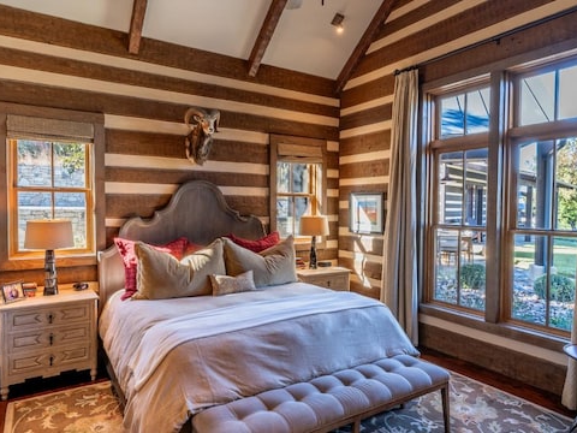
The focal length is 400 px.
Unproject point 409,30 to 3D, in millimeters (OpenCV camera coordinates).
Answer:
(1337, -2060, 4459)

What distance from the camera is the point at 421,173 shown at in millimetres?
4309

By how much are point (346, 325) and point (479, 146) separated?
92.2 inches

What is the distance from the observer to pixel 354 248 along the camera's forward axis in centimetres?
523

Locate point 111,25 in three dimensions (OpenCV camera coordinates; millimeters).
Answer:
(-1728, -1856, 3808)

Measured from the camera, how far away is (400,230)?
4356 millimetres

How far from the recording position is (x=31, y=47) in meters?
3.47

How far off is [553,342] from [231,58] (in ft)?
13.6

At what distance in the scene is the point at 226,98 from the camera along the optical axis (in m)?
4.52

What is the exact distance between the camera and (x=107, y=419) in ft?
9.03

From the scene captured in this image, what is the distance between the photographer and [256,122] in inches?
187

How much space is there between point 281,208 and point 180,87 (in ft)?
6.17

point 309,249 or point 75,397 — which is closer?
point 75,397

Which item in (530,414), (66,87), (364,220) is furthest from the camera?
(364,220)

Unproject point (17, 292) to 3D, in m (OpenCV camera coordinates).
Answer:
(-2.23, 0.63, 3.19)

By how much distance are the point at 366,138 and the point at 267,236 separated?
5.76ft

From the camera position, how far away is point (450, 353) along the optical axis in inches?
162

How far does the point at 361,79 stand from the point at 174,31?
2.35 m

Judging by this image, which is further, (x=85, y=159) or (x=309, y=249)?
(x=309, y=249)

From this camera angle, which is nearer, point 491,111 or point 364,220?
point 491,111

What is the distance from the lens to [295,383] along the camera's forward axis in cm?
233

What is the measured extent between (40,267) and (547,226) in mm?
4467

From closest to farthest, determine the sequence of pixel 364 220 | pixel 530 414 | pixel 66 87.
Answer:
pixel 530 414, pixel 66 87, pixel 364 220
